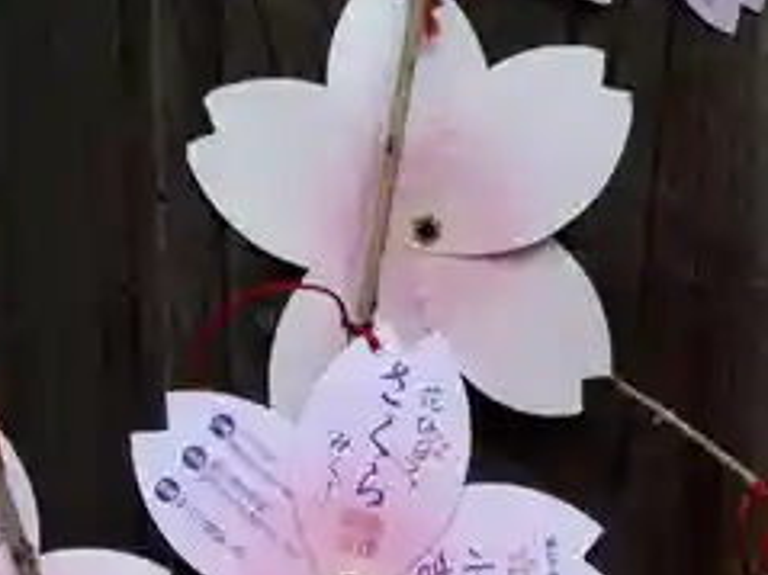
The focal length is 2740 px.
**Question:** I'd like the distance from the camera to the red cord at column 265, row 293.
**Answer:** 78.8 cm

**Question:** I'd like the distance from the camera to the twig at column 686, row 432.
**Answer:** 84.0 cm

**Question:** I'd like the distance from the camera to the paper petal at column 380, row 457.
**Answer:** 79.3 cm

**Question:** I'd like the distance from the camera to point column 210, row 499.
**Answer:** 78.6 cm

**Question:** I'd like the distance from the camera to point column 605, row 480.
**Answer:** 84.5 cm

